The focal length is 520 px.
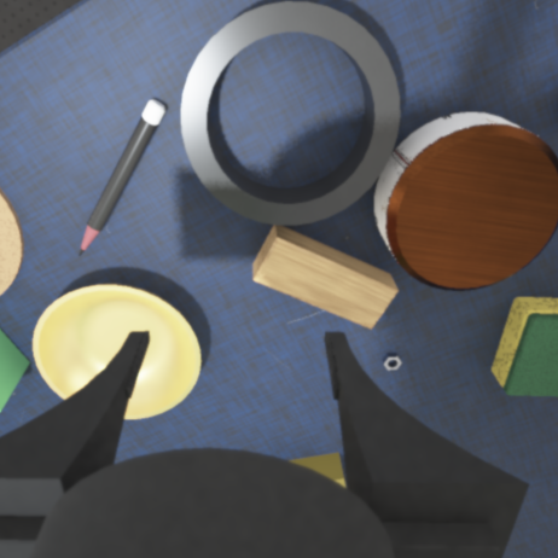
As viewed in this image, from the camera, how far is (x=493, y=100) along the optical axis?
257mm

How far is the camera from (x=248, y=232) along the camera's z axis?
28.4 cm

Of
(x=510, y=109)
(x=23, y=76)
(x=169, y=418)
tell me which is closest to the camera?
(x=23, y=76)

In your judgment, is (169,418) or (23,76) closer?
(23,76)

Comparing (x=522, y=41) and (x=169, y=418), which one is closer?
(x=522, y=41)

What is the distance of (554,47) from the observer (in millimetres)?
247

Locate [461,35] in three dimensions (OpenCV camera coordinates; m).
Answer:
(0.084, -0.112, 0.242)

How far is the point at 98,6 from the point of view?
22.7cm

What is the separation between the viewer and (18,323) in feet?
0.998

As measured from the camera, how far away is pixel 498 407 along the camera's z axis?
0.354 metres

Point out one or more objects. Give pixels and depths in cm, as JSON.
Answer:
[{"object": "pen", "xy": [123, 170], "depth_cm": 25.5}, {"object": "nut", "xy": [389, 358], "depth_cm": 32.3}, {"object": "can", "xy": [469, 201], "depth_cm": 24.4}, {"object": "block", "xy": [324, 277], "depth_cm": 27.4}, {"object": "bowl", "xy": [100, 332], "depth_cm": 30.5}]

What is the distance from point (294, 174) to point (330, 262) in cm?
5.0

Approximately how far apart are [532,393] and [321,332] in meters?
0.130

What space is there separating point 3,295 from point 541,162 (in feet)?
0.953

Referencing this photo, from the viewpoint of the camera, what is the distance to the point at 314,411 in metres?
0.349

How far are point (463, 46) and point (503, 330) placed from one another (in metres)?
0.169

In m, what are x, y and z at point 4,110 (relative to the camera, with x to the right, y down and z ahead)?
(-0.134, -0.082, 0.246)

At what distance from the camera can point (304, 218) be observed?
0.838 feet
